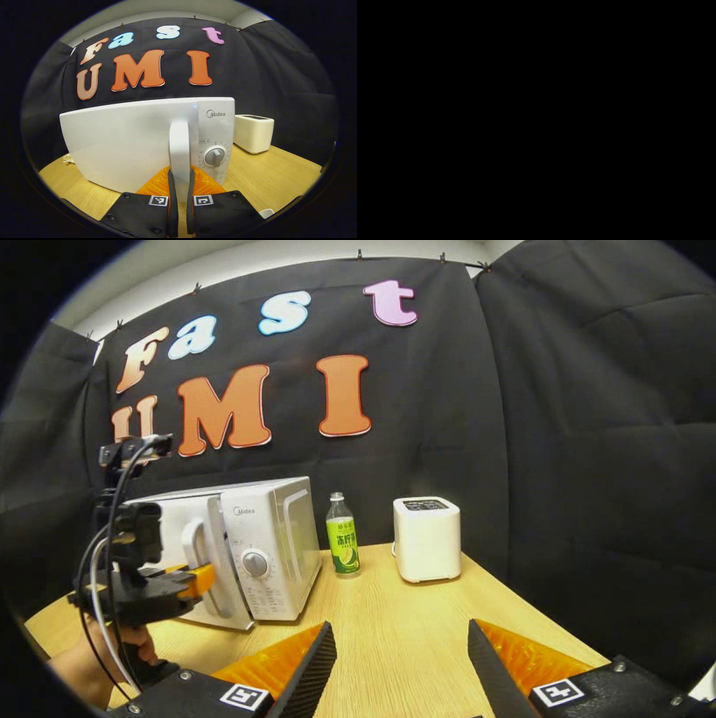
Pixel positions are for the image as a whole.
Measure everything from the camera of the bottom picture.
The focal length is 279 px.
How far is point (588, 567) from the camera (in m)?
0.619
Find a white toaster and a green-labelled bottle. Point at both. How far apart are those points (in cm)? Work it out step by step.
White toaster: at (428, 537), depth ≈ 50.4 cm
Green-labelled bottle: at (341, 537), depth ≈ 57.4 cm
Offset in the image plane ≈ 17.4 cm
Depth offset = 57.4 - 50.4 = 7.0 cm
Straight-line distance = √(offset in the image plane² + depth offset²) = √(17.4² + 7.0²) = 18.8 cm
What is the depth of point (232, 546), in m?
0.353
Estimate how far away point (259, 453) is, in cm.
78.8
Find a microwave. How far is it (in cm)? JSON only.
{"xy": [270, 546], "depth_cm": 36.3}
